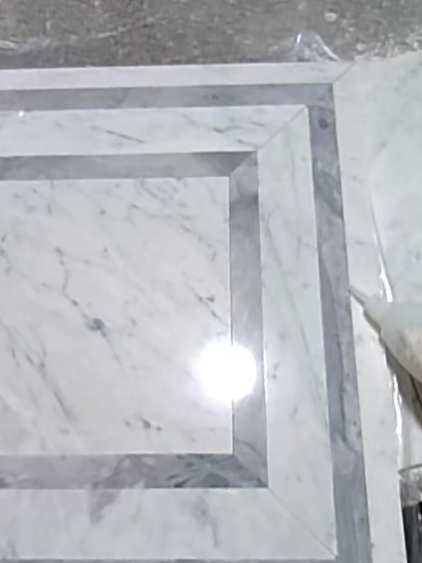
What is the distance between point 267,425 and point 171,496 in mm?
73

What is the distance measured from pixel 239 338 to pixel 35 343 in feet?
0.452

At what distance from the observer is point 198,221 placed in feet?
1.462

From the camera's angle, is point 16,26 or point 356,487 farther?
point 16,26

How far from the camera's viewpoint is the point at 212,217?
44.7 cm

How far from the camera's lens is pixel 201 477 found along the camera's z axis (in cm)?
38.3

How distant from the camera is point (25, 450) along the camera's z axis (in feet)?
1.289

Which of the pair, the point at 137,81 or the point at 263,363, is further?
the point at 137,81

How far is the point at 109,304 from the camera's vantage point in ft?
1.394

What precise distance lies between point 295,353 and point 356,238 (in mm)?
96

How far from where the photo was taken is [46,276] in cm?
43.5

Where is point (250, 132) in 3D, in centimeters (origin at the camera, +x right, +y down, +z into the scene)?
(3.0, -11.3, 47.2)

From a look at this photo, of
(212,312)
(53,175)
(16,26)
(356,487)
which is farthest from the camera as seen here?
(16,26)

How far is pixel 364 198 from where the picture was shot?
45.3 centimetres

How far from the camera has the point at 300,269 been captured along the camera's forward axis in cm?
43.0

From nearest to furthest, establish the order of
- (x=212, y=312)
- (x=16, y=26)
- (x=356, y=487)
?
(x=356, y=487), (x=212, y=312), (x=16, y=26)

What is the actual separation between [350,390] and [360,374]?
0.013 meters

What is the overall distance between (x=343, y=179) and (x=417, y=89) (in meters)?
0.109

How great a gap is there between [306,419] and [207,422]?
0.063 m

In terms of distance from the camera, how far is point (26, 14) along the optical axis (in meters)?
0.558

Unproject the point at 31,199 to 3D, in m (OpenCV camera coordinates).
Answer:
(-0.132, -0.060, 0.457)

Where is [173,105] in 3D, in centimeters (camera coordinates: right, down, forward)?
(-2.9, -13.6, 48.0)

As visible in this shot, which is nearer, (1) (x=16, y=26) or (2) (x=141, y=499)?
(2) (x=141, y=499)
